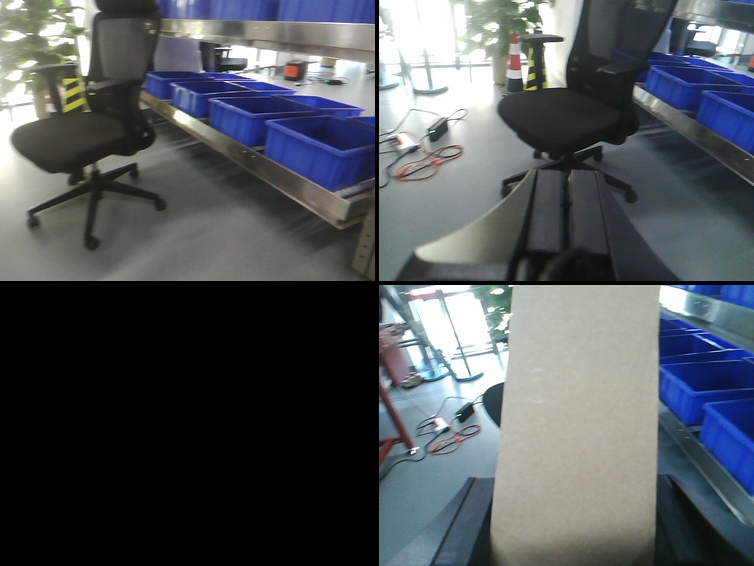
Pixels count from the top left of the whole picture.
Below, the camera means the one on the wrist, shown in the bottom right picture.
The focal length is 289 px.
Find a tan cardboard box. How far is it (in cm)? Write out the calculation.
Location: (579, 431)
Edge pixels: (502, 423), (657, 427)
Apparent span = √((657 - 502)² + (427 - 423)²) = 155 px
True span ≈ 4.4 cm
Distance = focal length · true span / apparent span = 289 · 4.4 / 155 = 8.2 cm
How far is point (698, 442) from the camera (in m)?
1.202
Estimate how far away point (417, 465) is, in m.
1.899
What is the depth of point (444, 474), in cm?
177.4
